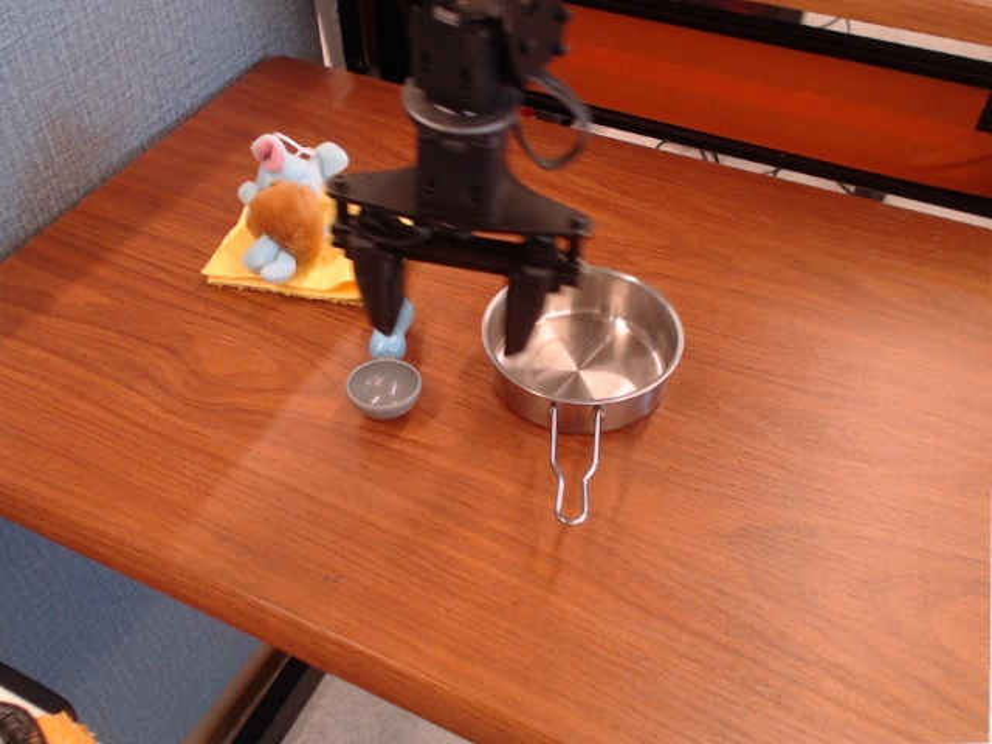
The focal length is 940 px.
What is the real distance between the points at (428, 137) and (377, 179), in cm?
4.4
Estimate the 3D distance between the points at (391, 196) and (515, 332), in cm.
7.5
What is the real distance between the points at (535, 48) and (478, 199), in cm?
5.8
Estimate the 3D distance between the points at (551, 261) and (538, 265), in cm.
0.5
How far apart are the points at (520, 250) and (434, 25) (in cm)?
9.8
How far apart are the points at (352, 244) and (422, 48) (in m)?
0.085
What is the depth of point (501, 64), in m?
0.305
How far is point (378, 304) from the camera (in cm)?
38.3
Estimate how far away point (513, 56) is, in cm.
29.4
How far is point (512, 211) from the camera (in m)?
0.353
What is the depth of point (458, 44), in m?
0.295
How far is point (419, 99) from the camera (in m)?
0.318
